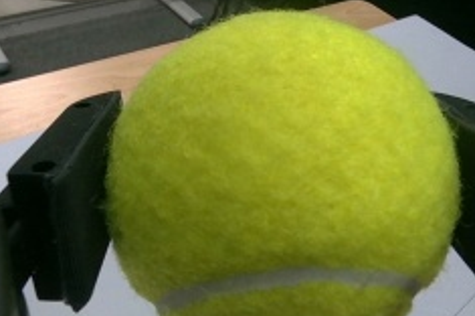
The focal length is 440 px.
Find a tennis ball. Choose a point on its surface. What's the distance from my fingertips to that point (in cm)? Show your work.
Where the fingertips would meet: at (261, 141), depth ≈ 10.8 cm
Tennis ball: at (281, 179), depth ≈ 5.2 cm
Forward = object depth - fingertip depth = 5.2 - 10.8 = -5.6 cm
Right of the fingertips ≈ 0.0 cm
Down from the fingertips ≈ 0.7 cm
Total distance = √(forward² + right² + down²) = √((-5.6)² + 0.0² + 0.7²) = 5.6 cm
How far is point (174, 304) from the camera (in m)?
0.062
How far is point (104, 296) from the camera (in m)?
0.271
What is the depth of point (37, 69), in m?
1.514
